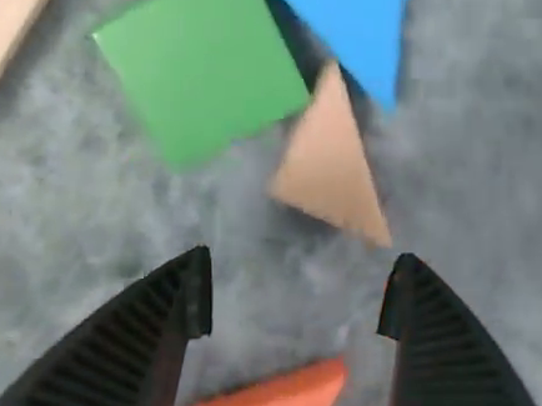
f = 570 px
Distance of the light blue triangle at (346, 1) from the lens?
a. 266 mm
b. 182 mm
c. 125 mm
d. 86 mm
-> c.
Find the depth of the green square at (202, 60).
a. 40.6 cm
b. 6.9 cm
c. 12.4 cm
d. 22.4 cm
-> c.
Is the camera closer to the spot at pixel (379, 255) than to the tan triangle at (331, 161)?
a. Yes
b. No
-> b.
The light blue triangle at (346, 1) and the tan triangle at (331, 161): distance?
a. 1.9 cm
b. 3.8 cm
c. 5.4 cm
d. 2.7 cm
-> b.
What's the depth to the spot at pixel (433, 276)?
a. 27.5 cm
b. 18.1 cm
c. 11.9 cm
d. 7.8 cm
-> c.
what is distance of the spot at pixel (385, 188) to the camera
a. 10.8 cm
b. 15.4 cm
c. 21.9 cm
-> b.
